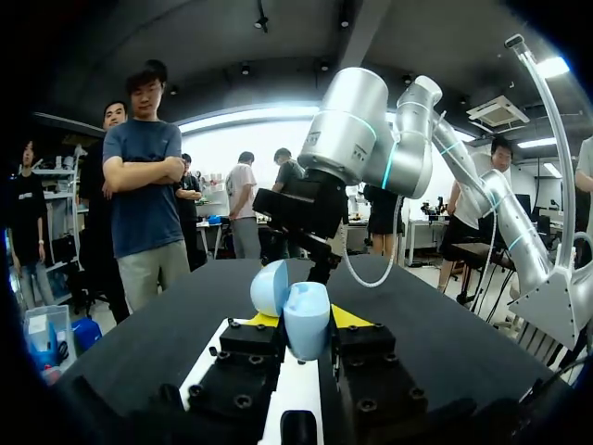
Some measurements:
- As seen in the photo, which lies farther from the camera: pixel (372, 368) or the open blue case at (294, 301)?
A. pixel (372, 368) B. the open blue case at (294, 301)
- B
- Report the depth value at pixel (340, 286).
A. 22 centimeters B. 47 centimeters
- B
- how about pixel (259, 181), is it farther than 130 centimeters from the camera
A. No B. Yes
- B
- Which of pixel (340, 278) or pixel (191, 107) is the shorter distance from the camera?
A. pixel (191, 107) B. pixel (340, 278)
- B
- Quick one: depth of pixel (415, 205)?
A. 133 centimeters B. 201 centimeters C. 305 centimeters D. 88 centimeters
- C
